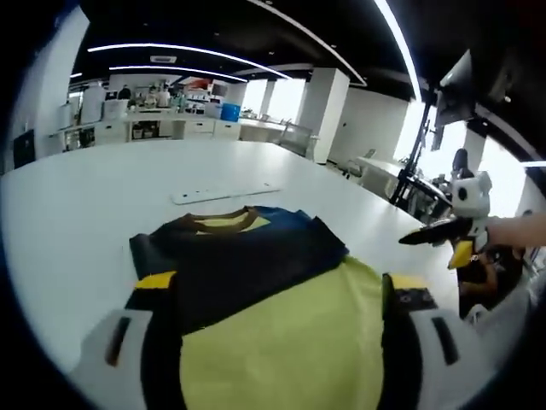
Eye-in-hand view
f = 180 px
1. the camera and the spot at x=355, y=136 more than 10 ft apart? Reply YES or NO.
YES.
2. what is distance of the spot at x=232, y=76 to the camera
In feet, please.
17.5 ft.
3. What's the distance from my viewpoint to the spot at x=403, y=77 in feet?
8.4 ft.
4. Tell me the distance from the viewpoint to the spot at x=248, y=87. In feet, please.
19.1 ft.
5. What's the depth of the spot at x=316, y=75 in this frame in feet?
12.3 ft.
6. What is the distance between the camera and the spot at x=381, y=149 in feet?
13.5 ft.
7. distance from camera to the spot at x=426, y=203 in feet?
5.7 ft.
